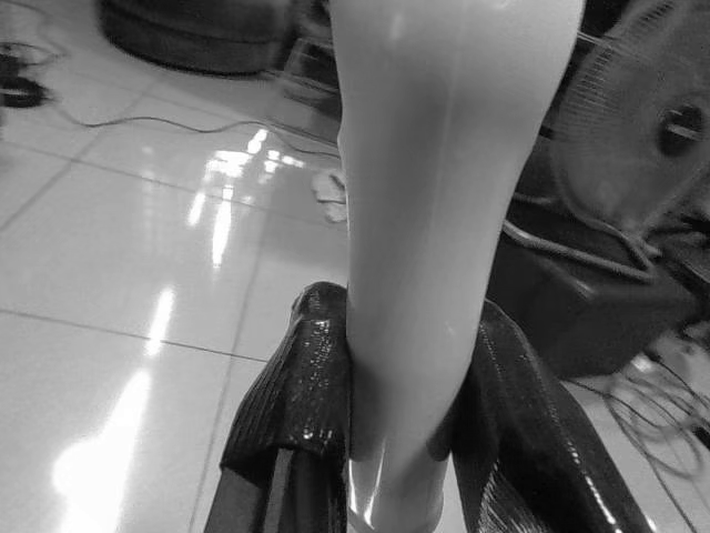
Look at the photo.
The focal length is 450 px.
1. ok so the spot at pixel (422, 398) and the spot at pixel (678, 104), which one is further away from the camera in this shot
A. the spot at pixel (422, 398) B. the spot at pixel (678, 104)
B
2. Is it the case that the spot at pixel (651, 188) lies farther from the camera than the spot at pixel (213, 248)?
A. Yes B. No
B
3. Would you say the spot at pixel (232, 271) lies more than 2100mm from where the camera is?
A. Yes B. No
B
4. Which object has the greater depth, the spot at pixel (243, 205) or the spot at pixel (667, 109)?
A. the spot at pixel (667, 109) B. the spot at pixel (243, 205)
B
